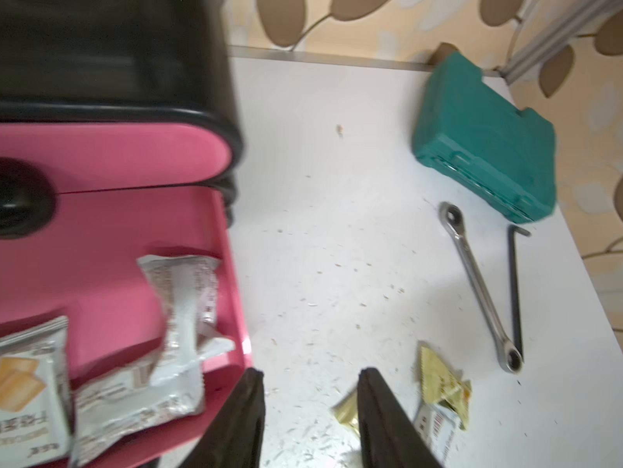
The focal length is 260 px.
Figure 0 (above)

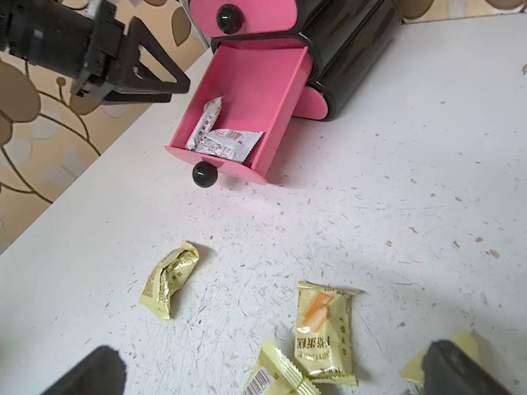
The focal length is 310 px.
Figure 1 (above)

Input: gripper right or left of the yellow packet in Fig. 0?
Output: left
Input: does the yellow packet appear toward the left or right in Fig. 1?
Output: left
